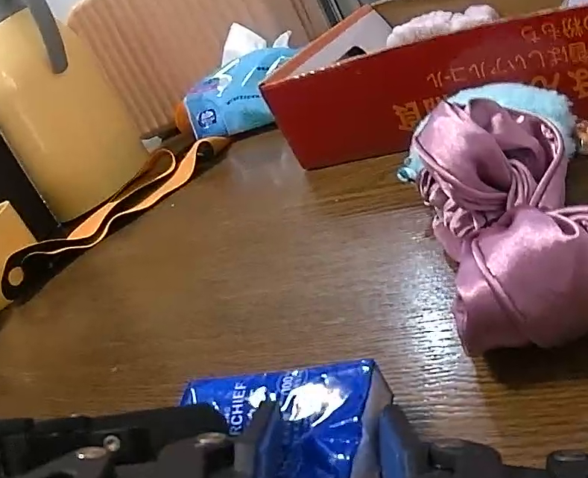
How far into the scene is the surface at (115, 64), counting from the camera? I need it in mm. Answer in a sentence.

The surface at (115, 64) has a depth from the camera of 696 mm.

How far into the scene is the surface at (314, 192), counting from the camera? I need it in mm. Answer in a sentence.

The surface at (314, 192) has a depth from the camera of 362 mm.

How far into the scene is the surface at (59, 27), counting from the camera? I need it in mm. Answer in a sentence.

The surface at (59, 27) has a depth from the camera of 534 mm.

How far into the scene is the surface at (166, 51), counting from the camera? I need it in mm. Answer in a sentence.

The surface at (166, 51) has a depth from the camera of 665 mm.

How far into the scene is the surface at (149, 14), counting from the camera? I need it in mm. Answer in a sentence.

The surface at (149, 14) has a depth from the camera of 641 mm.

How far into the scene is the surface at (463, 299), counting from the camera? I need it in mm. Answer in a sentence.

The surface at (463, 299) has a depth from the camera of 160 mm.

